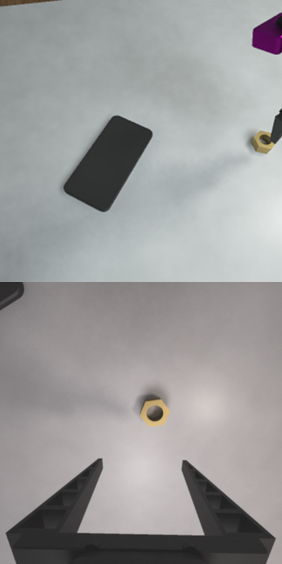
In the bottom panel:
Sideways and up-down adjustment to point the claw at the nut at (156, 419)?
right by 1.6 cm, up by 1.6 cm
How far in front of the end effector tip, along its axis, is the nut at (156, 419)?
about 7.6 cm
